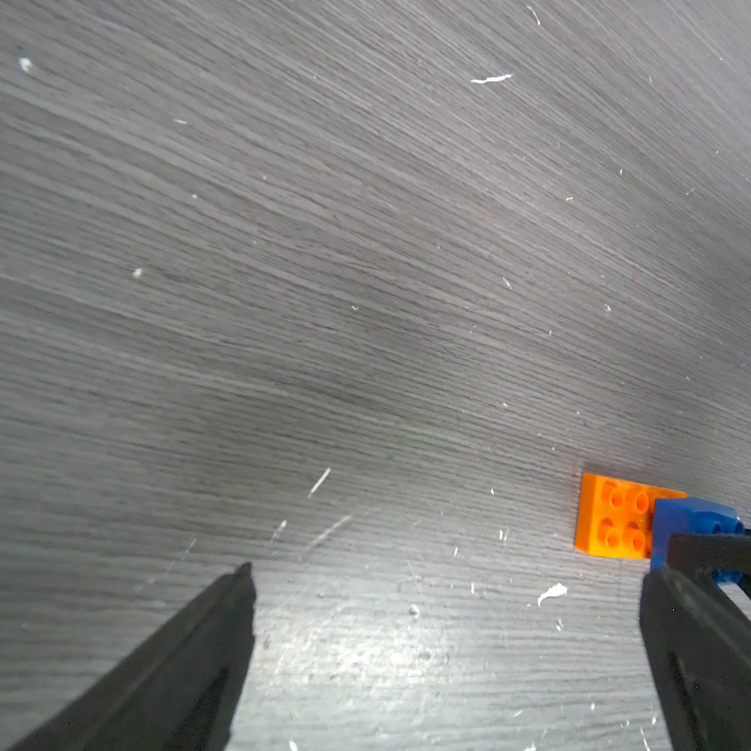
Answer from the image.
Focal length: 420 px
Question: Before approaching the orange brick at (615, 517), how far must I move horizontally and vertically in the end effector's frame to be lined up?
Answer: The gripper should go 0.082 m right and 0.057 m down.

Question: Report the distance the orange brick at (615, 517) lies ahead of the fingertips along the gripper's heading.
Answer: That'd be 0.079 m.

